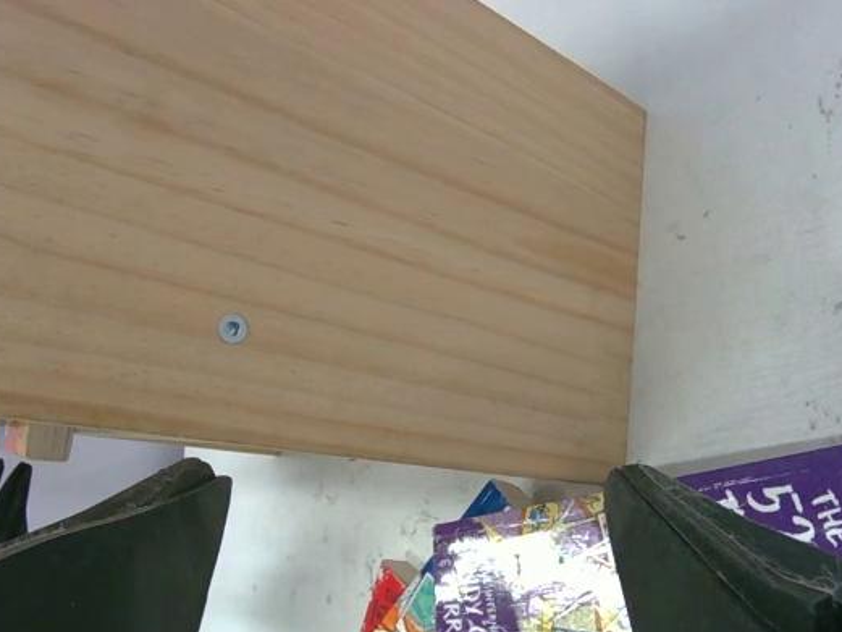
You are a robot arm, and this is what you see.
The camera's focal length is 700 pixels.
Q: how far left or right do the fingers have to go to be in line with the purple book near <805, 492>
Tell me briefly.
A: 5.5 in right or so.
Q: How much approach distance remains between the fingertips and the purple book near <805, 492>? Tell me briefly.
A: About 2.0 in, forward only.
